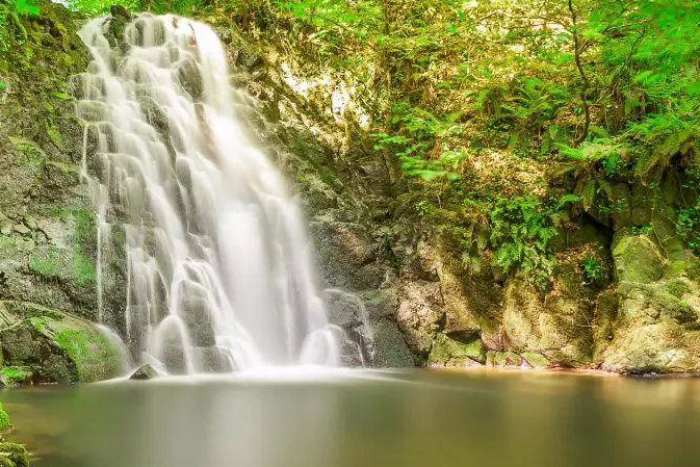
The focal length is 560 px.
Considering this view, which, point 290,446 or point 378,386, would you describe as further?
point 378,386

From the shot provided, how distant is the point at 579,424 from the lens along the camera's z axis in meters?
5.14

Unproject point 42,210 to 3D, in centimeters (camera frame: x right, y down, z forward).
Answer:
(-456, -34, 810)

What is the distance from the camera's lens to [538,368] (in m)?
9.24

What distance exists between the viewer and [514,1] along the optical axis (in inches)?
506

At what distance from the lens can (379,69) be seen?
12.8 metres

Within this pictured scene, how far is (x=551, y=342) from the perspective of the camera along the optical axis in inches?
372

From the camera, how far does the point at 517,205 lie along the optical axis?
34.2 ft

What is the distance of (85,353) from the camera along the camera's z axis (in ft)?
22.8

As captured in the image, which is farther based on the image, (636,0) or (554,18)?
(554,18)

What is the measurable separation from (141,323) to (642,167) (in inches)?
337

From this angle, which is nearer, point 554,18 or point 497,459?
point 497,459

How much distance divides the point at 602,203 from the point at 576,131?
1.56 meters

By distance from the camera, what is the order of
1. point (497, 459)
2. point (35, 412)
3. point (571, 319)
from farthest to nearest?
point (571, 319)
point (35, 412)
point (497, 459)

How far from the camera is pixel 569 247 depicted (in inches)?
399

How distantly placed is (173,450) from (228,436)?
56 centimetres

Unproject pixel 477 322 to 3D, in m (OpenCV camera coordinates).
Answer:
(2.26, 1.59, 9.95)

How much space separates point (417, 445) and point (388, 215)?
737cm

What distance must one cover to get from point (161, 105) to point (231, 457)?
825cm

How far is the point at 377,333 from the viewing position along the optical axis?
31.7ft

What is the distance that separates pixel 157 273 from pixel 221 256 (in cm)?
123

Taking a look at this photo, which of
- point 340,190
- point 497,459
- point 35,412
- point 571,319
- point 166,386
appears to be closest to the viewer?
point 497,459

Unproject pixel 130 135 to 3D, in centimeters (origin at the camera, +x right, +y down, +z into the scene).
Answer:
(-379, -169, 956)
